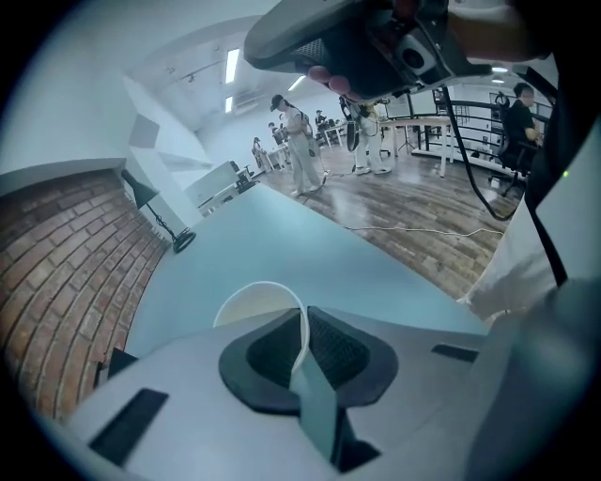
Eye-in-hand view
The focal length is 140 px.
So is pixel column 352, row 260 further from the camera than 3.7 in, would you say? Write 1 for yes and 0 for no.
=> 1
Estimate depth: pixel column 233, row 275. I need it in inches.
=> 11.8 in.
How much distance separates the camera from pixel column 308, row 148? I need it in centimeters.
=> 216.6 cm.
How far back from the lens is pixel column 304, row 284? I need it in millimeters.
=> 220 mm.
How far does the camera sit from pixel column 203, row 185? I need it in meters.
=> 1.329 m.
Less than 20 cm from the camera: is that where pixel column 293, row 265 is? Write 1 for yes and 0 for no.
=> 0
